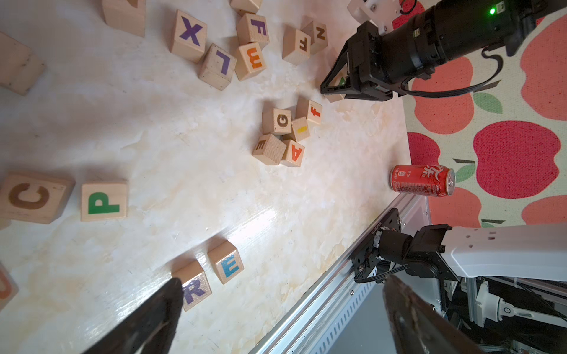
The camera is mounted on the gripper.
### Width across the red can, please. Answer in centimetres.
6.1 cm

